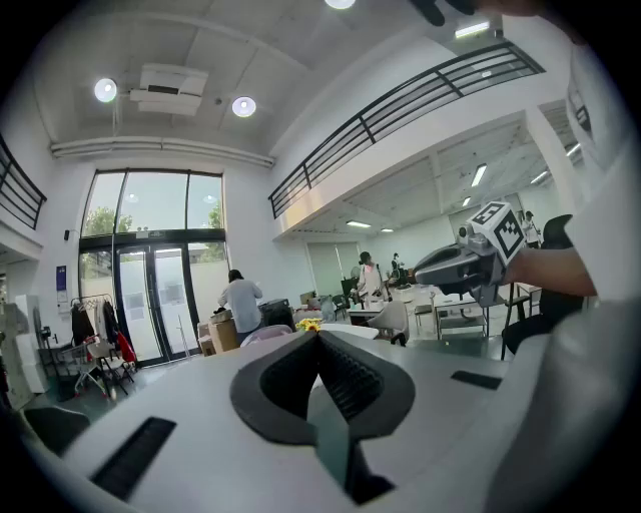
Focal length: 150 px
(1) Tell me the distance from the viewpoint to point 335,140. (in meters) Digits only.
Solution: 2.65
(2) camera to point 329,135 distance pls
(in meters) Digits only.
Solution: 2.77
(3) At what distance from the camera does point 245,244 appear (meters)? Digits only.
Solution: 3.59
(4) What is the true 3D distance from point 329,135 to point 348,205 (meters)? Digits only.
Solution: 1.64
